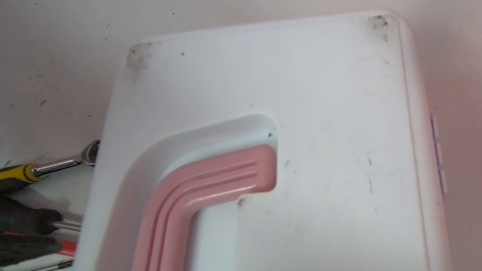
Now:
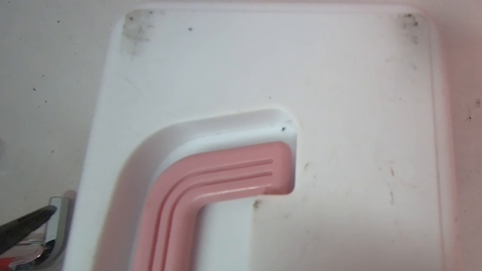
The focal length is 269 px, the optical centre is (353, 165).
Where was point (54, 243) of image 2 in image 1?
hidden
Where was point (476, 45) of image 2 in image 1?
out of view
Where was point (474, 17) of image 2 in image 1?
out of view
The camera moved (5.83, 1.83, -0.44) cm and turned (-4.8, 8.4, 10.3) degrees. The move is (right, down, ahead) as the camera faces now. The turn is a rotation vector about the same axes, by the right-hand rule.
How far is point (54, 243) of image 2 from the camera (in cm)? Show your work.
Same point in image 1: hidden, so can't triangulate
Depth by eye ≈ 21.0 cm
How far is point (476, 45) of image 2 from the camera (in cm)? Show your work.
Same point in image 1: out of view, so can't triangulate
Depth by eye ≈ 25.2 cm
